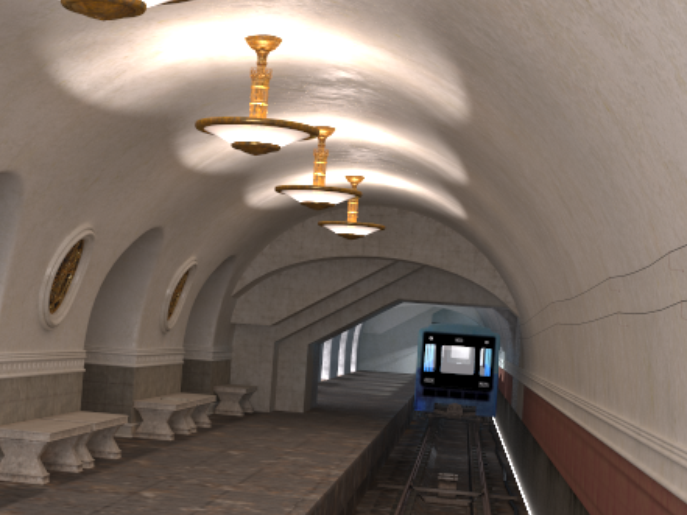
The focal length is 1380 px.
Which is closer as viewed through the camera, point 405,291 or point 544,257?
point 544,257

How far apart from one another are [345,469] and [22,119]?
301 inches

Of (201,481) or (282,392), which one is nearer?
(201,481)

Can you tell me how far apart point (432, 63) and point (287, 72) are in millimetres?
2748

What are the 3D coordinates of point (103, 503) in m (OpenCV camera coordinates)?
(-2.13, 2.20, 12.19)

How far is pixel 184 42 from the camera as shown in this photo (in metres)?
11.1

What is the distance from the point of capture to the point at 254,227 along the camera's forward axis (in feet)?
75.6

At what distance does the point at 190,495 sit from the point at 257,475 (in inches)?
93.1

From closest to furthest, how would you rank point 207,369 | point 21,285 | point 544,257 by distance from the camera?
point 21,285 < point 544,257 < point 207,369

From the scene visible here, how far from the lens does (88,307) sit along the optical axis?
16.2m

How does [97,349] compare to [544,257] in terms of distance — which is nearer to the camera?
[544,257]

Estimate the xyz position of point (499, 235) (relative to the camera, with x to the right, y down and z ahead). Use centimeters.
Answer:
(205, -29, 1879)

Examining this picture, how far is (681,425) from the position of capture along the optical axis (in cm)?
735

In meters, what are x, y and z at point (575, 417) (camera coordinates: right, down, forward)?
(2.25, 1.57, 13.90)

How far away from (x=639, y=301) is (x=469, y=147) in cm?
489

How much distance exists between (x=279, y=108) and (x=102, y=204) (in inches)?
85.9

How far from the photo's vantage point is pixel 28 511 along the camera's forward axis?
446 inches

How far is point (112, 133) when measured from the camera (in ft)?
42.7

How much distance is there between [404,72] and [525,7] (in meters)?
4.49

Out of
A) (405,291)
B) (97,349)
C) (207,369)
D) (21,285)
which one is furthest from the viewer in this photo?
(405,291)

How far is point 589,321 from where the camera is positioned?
11969 millimetres

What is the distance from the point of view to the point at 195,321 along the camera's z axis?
2506cm

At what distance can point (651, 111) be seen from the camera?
232 inches
